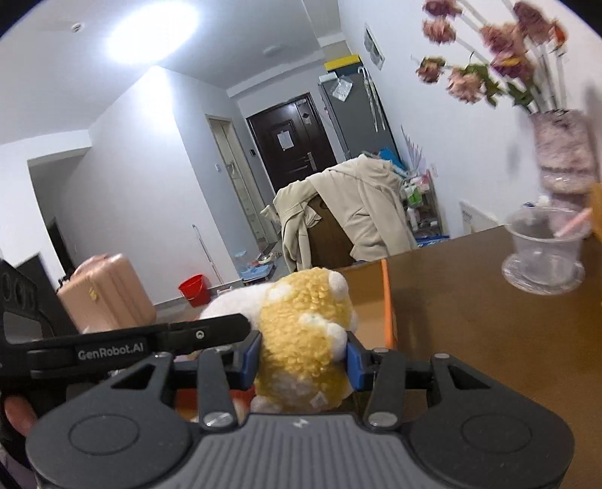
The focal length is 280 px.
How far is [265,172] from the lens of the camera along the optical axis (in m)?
4.681

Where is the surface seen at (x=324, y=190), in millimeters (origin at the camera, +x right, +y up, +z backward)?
(88, 320, -1072)

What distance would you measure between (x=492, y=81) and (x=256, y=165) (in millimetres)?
4381

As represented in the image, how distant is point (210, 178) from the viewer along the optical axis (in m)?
2.909

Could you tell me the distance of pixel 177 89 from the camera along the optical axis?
2.501 meters

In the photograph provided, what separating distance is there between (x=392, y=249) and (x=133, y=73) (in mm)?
3143

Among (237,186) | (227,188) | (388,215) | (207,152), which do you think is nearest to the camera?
(388,215)

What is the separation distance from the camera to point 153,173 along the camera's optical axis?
263.8cm

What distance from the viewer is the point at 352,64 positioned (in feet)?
7.759

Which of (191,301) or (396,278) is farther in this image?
(191,301)

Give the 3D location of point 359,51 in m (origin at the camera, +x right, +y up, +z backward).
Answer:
(0.582, 2.252, -2.161)

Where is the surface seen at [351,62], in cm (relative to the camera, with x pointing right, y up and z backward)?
(53.2, 225.3, -236.5)

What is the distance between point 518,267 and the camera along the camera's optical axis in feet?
1.167

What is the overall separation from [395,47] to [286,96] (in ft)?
10.958

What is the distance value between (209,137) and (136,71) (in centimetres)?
131.0

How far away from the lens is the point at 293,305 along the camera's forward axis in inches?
5.47

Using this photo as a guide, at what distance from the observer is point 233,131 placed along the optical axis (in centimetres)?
381.2

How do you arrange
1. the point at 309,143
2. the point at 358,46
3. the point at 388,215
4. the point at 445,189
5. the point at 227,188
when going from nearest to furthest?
1. the point at 388,215
2. the point at 445,189
3. the point at 358,46
4. the point at 227,188
5. the point at 309,143

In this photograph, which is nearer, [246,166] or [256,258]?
[256,258]

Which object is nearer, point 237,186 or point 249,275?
point 249,275

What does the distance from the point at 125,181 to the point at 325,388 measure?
11.572 ft

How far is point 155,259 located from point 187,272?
1.549ft

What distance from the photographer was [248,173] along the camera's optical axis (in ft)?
13.236
